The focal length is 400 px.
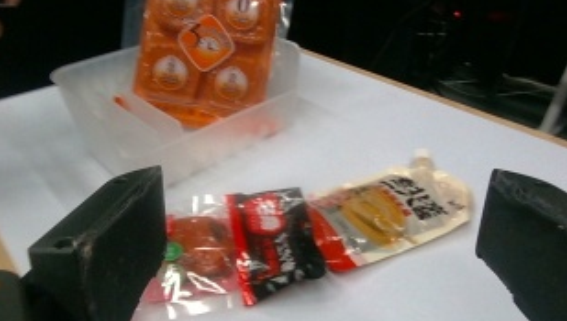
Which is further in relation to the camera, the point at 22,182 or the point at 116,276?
the point at 22,182

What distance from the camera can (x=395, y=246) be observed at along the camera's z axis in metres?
0.32

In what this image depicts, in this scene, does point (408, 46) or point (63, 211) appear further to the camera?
point (408, 46)

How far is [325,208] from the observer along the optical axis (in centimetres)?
34.0

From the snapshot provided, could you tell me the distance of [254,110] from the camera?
0.42 meters

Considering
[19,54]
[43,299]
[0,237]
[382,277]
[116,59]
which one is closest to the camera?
[43,299]

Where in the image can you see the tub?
(122, 136)

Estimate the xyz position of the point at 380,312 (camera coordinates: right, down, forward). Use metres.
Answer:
(0.068, 0.107, 0.277)

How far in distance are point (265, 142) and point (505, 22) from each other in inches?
65.92

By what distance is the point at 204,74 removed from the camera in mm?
450

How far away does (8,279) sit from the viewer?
0.06m

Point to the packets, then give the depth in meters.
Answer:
(276, 243), 0.313 meters

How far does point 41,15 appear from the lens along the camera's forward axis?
1.05m

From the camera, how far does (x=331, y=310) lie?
27.8 centimetres

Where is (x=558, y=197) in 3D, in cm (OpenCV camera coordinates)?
(5.4, 0.7, 7.8)

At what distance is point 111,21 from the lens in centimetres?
111.4

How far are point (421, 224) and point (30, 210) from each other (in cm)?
34.9

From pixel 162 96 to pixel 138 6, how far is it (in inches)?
3.96

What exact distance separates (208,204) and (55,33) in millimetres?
979
